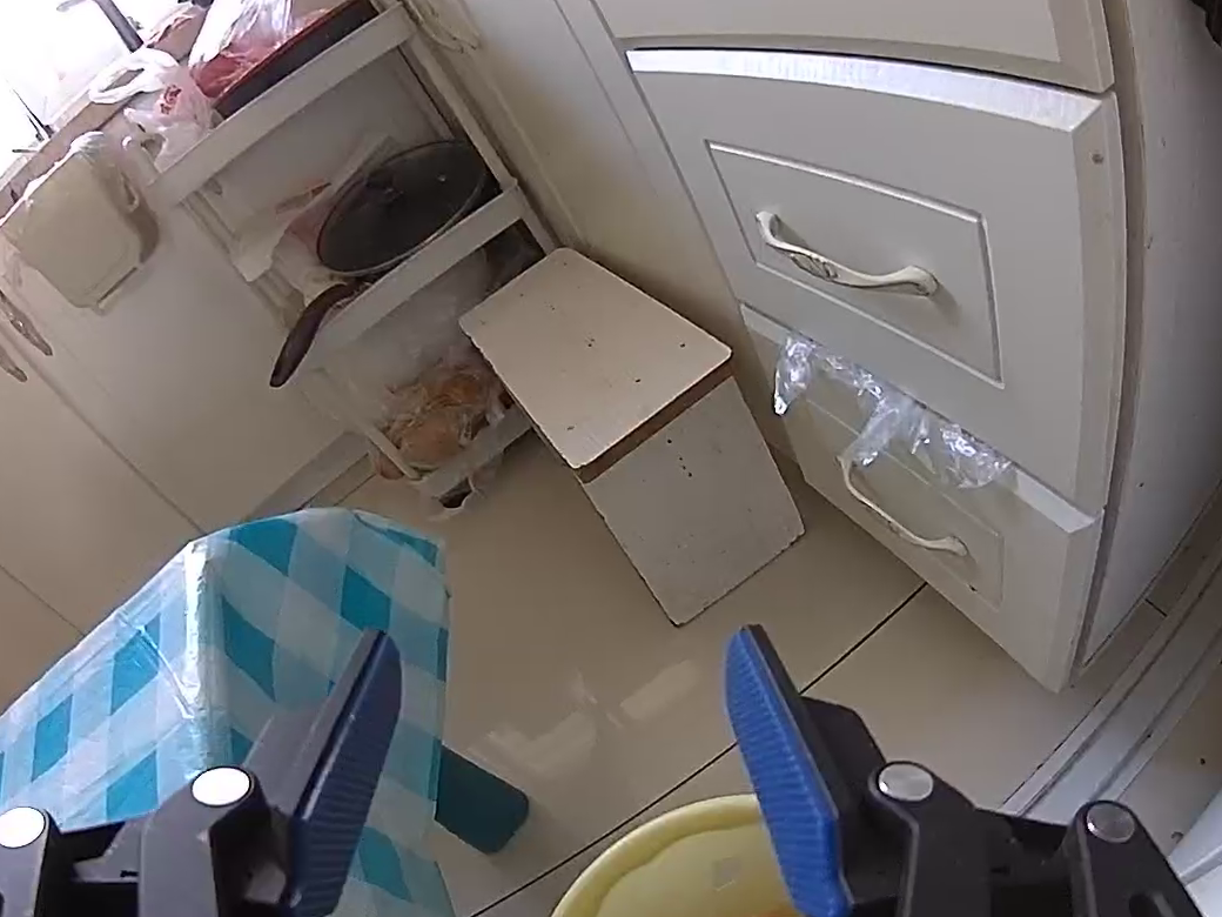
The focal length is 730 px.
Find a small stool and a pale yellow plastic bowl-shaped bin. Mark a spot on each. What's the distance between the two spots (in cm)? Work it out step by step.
Small stool: at (632, 394), depth ≈ 62.0 cm
Pale yellow plastic bowl-shaped bin: at (704, 865), depth ≈ 37.0 cm
Offset in the image plane ≈ 29.5 cm
Depth offset = 62.0 - 37.0 = 25.0 cm
Distance = √(offset in the image plane² + depth offset²) = √(29.5² + 25.0²) = 38.7 cm
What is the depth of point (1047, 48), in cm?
16.2
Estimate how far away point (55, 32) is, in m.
1.091
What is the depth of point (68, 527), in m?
1.061
